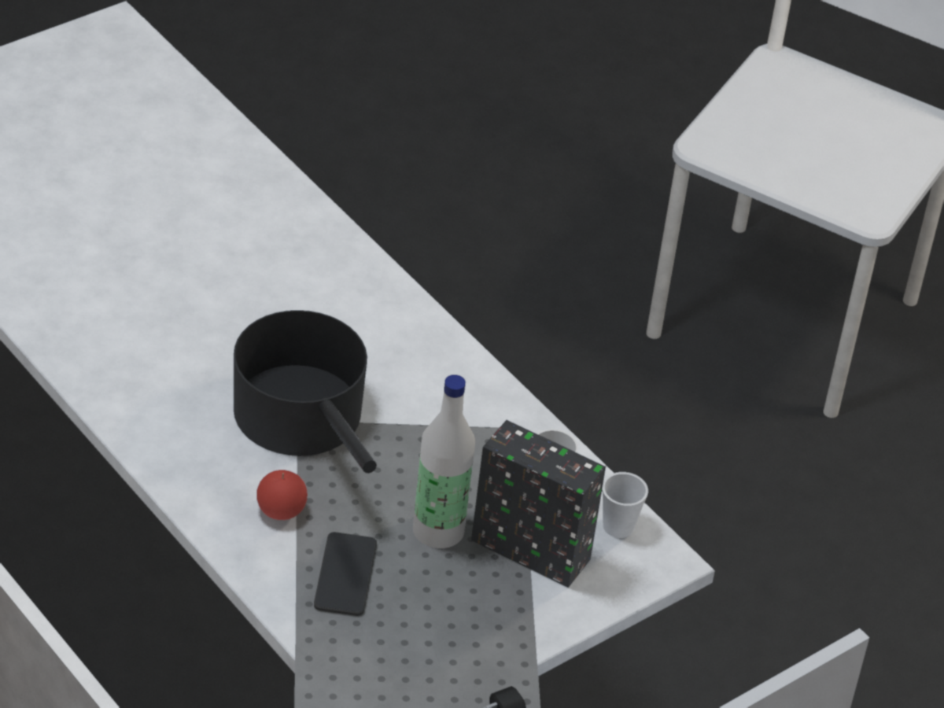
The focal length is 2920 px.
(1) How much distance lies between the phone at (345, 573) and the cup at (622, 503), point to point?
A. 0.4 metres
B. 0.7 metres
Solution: A. 0.4 metres
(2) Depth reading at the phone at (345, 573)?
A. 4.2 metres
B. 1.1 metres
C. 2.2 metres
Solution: A. 4.2 metres
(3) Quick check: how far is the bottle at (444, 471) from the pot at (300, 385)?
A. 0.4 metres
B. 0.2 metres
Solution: A. 0.4 metres
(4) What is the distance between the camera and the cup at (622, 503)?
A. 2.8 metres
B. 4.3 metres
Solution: B. 4.3 metres
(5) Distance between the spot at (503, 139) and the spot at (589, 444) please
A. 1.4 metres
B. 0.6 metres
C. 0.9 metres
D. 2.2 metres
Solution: C. 0.9 metres
